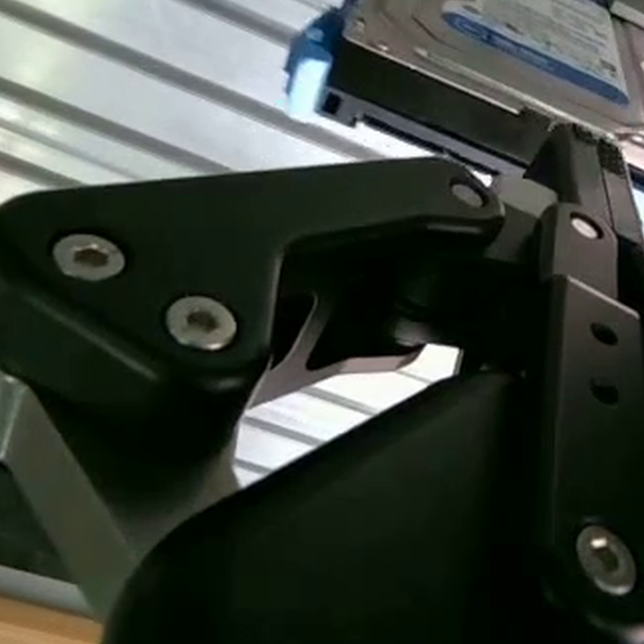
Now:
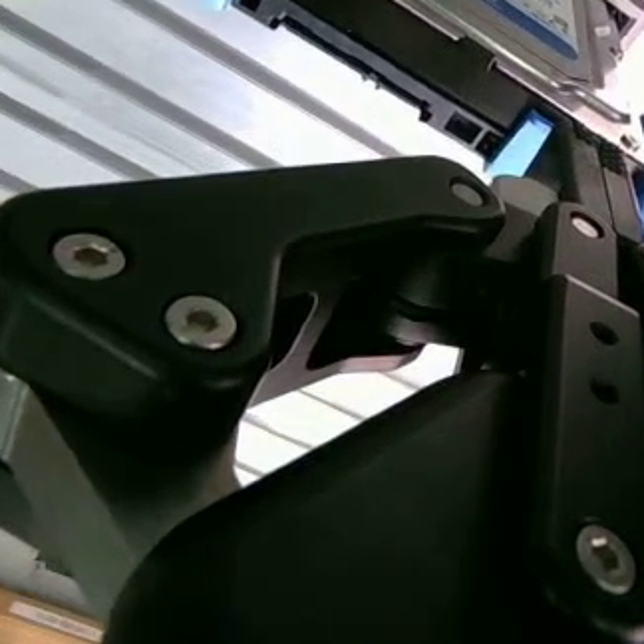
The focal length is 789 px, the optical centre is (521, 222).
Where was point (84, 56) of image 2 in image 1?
[174, 149]
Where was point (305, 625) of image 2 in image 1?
on the gripper
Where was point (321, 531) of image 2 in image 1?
on the gripper
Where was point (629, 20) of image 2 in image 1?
out of view
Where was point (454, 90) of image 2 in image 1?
[521, 156]
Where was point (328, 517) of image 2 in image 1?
on the gripper
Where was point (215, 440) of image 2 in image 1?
on the gripper
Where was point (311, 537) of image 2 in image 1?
on the gripper
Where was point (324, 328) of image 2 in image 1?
on the gripper
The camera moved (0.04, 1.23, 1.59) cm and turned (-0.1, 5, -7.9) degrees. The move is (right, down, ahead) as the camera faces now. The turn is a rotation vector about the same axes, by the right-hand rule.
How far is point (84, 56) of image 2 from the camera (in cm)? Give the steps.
In image 1: (174, 149)
Lens distortion: small
Without the rotation = (174, 149) rotated by (0.1, -5, 7.9) degrees = (103, 90)
Parallax in y = 90 - 56 = 34 px
Pixels from centre = 90 - 222 = -132 px
Depth = (focal length * move down - pixels from centre * move ahead) / parallax = (789 * 1.23 - (-132) * 1.59) / 34 = (970.47 - (-209.88)) / 34 = 1180.35 / 34 = 34.7 cm
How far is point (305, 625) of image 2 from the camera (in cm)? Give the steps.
In image 1: it moves with the camera, so can't triangulate
Depth by eye: about 5.6 cm
